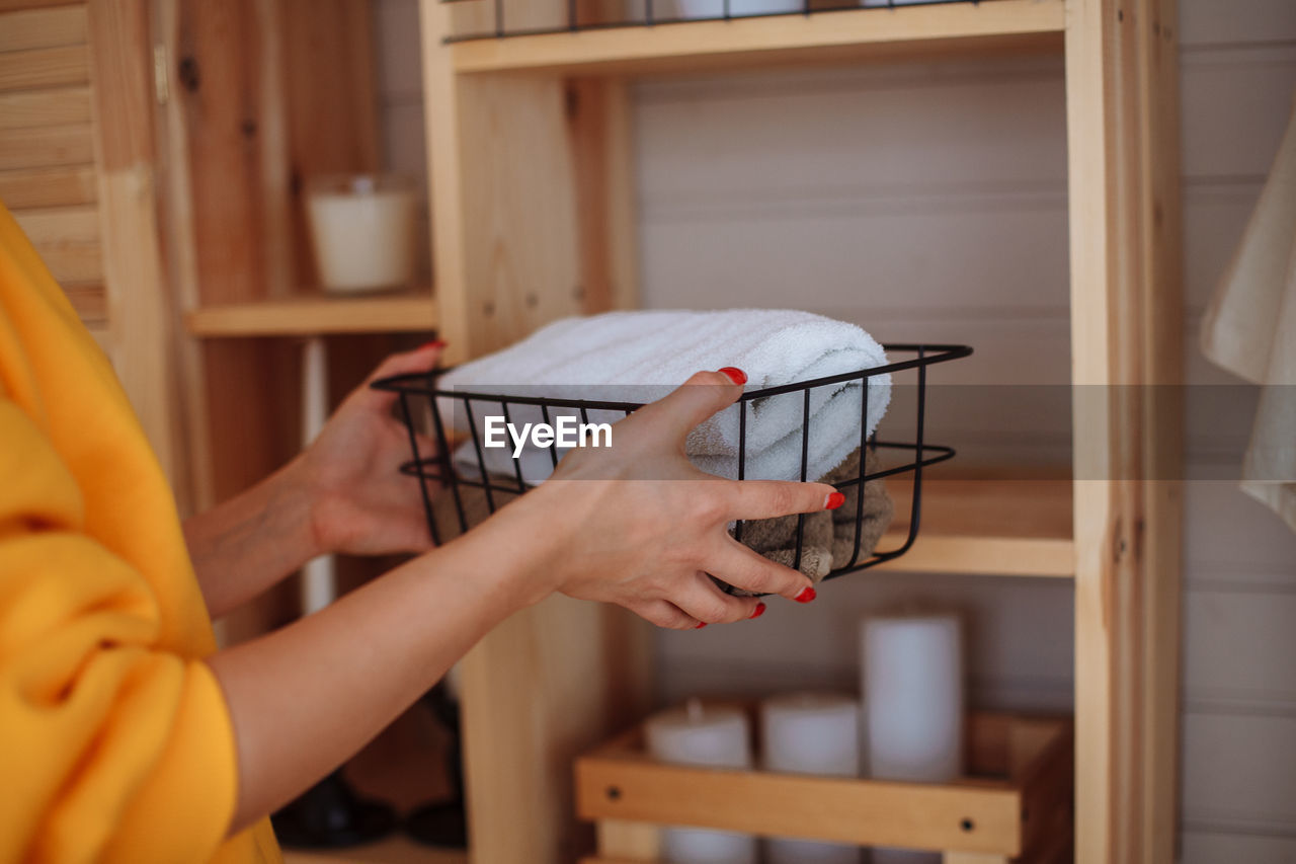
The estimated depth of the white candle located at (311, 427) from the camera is 148 cm.
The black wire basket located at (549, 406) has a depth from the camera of 109 cm.
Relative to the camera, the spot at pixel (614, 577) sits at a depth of 100 cm.
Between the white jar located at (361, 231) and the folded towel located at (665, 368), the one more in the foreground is the folded towel.
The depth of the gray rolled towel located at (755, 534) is 106 cm.
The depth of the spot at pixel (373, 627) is 93 cm.
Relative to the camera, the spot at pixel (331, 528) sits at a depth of 128 cm.
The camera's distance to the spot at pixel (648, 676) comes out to 163 cm.
